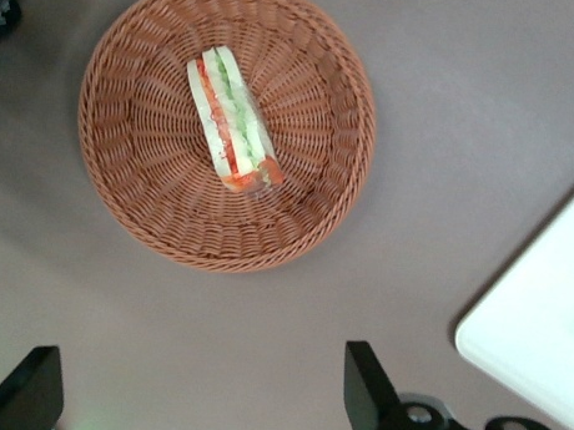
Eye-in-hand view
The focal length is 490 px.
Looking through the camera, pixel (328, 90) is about 49.7 cm away.
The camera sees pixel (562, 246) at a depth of 55.3 cm.
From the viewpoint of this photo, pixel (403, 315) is 58.6 cm away.
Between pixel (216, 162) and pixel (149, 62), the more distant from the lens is pixel (149, 62).
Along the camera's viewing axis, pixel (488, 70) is 50.0 cm out.
